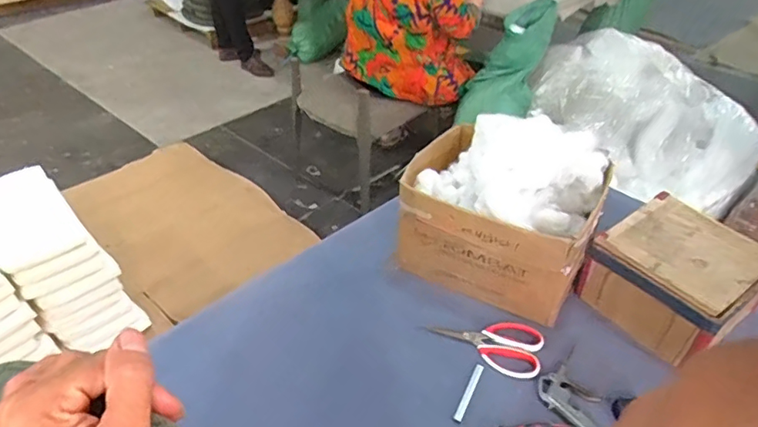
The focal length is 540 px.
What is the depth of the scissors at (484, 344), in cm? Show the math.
Edges: (425, 328), (544, 345)
Actual size across the view ≈ 18.9 cm
Size in pixels = √((544 - 425)² + (345 - 328)²) = 120 px
Distance from the camera = focal length · actual size / size in pixels = 540 · 18.9 / 120 = 85.0 cm
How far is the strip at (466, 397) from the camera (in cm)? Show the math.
Edges: (480, 364), (456, 422)
Actual size across the view ≈ 9.1 cm
Size in pixels = √((480 - 456)² + (422 - 364)²) = 63 px
Distance from the camera = focal length · actual size / size in pixels = 540 · 9.1 / 63 = 78.0 cm
